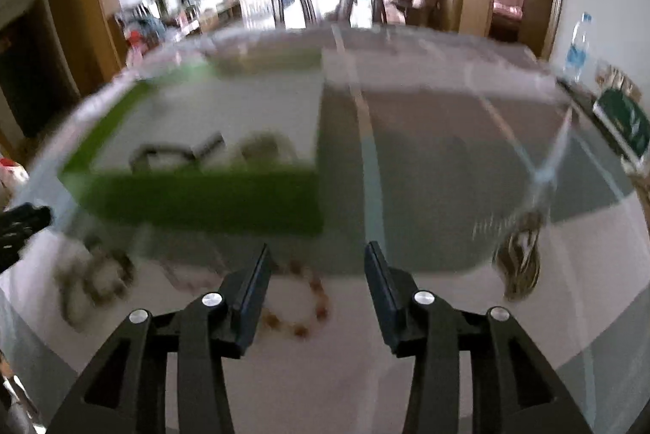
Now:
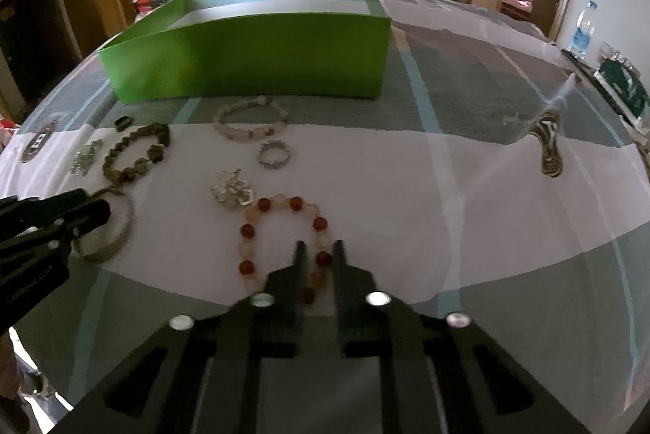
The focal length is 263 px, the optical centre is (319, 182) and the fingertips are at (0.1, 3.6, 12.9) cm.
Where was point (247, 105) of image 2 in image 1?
[195, 245]
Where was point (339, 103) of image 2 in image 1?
[282, 243]
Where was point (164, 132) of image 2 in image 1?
[126, 260]
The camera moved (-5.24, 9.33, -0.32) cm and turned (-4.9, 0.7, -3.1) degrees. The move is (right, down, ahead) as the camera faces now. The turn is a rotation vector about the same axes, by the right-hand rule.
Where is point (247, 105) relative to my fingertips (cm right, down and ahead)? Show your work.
In image 1: (195, 245)
Lens distortion: too large to triangulate
Estimated depth ~ 21.0 cm
Right of the camera ~ -6.1 cm
Down from the camera ~ -6.5 cm
From the fingertips = (right, down, depth) - fingertips = (-6.1, -6.5, 21.0) - (0.1, 3.6, 12.9) = (-6.2, -10.1, 8.1) cm
Would closing now pinch that exact spot? no
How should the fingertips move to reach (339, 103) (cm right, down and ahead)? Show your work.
In image 1: (282, 243)
Lens distortion: small
Corrected for the turn = (282, 243) rotated by (4.9, -0.7, 3.1) degrees = (277, 218)
Parallax in y = 218 - 103 = 115 px
Pixels from centre = 218 - 182 = 36 px
Depth = (focal length * move down - pixels from centre * move ahead) / parallax = (263 * 9.33 - 36 * (-0.32)) / 115 = (2453.79 - (-11.52)) / 115 = 2465.31 / 115 = 21.4 cm
Right of the camera ~ 1.7 cm
Down from the camera ~ -6.6 cm
From the fingertips = (right, down, depth) - fingertips = (1.7, -6.6, 21.4) - (0.1, 3.6, 12.9) = (1.6, -10.2, 8.5) cm
Would closing now pinch that exact spot? no
